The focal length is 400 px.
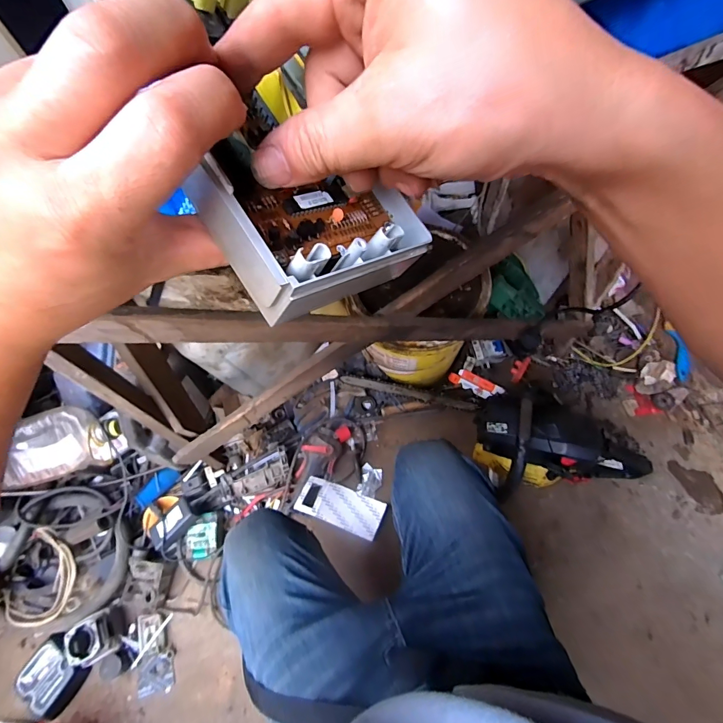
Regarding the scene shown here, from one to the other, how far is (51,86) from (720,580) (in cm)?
118.0

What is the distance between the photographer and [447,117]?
12.0cm

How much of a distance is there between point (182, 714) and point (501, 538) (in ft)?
2.445

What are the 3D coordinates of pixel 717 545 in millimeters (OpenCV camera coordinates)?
(729, 376, 837)

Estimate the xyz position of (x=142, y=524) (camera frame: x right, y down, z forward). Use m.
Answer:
(-0.484, 0.359, 0.885)

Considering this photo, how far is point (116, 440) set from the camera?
0.850 m

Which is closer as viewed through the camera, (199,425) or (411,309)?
(411,309)

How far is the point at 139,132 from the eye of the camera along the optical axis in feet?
0.354

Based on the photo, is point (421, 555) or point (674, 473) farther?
point (674, 473)

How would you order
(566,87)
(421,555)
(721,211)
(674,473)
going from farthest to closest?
(674,473) → (421,555) → (721,211) → (566,87)

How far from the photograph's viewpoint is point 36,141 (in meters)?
0.109

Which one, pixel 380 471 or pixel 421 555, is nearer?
pixel 421 555

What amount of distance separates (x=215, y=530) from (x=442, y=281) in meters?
0.725

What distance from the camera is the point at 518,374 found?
100.2cm

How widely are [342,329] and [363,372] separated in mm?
427

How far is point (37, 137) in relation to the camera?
108mm

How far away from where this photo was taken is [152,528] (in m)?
0.872

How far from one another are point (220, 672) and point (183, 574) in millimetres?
205

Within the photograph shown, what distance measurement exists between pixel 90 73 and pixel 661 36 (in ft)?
1.078

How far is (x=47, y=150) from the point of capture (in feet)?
0.363

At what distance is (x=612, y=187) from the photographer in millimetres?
141

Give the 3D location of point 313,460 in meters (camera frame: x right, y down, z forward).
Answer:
(-0.111, 0.229, 0.934)

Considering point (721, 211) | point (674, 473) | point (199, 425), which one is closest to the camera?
point (721, 211)
